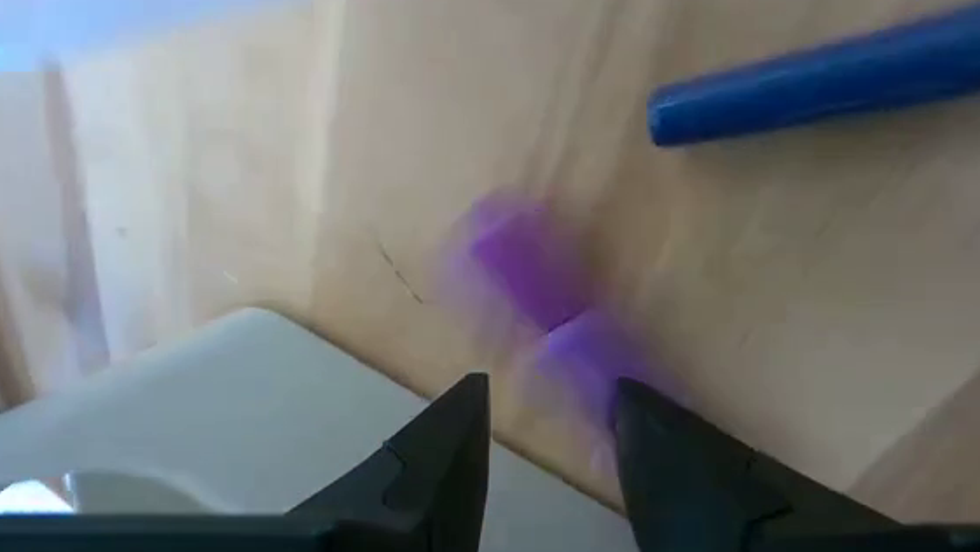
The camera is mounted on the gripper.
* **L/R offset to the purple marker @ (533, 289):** left by 0.005 m
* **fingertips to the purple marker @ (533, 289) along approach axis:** 0.020 m
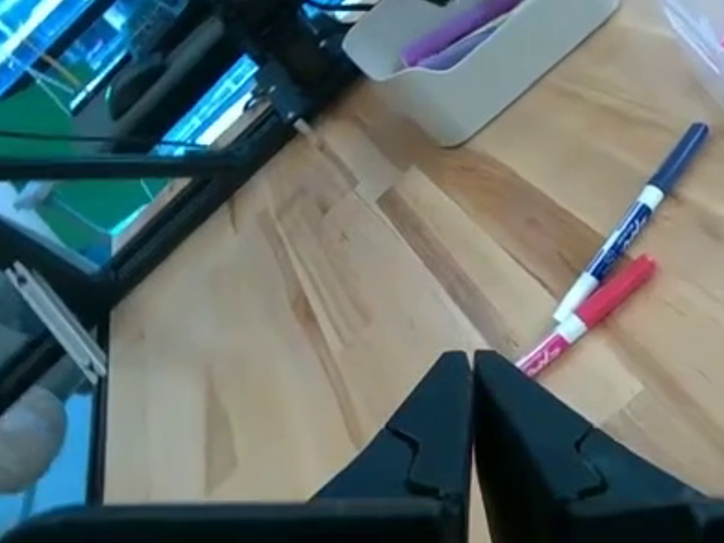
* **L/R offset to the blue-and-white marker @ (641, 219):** right by 0.109 m
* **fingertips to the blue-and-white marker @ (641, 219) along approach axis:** 0.212 m
